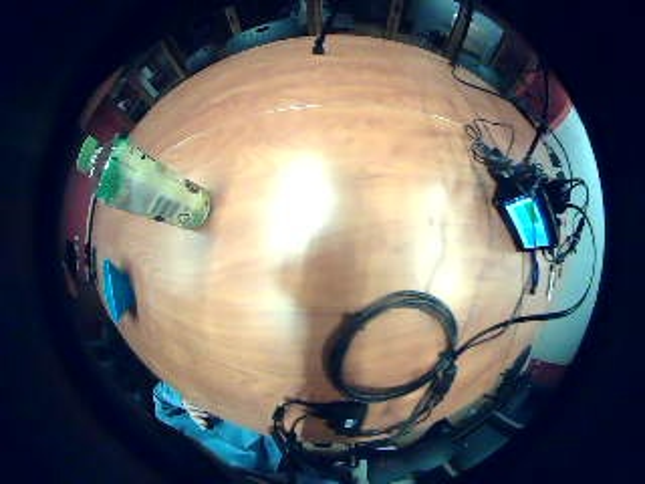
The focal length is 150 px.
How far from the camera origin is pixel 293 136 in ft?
0.641

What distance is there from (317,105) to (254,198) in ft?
0.614

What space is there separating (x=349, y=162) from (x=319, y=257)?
4.95 inches

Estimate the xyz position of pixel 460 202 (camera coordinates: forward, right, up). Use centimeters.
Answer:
(17.2, 19.3, 4.4)

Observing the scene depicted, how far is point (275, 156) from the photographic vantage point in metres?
0.190

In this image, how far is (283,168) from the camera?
7.33 inches

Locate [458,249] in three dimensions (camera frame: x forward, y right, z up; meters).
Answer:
(0.161, 0.174, -0.021)

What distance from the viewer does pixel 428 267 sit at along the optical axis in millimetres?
159

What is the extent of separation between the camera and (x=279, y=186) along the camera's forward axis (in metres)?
0.182

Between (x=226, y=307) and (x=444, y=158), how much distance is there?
1.239 feet

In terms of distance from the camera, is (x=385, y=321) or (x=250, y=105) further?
(x=250, y=105)

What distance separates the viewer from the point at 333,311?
0.155 m

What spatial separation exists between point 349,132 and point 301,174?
0.098 m

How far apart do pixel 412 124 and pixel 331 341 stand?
0.339m

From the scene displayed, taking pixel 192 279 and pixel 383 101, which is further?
pixel 383 101

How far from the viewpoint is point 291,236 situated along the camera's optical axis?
17.0cm

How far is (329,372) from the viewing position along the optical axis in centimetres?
13.1

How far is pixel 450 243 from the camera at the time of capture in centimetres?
16.3

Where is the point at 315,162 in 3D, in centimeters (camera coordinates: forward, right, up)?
(18.7, -1.6, 9.2)

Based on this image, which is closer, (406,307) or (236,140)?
(406,307)

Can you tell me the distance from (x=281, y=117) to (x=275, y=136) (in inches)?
1.67
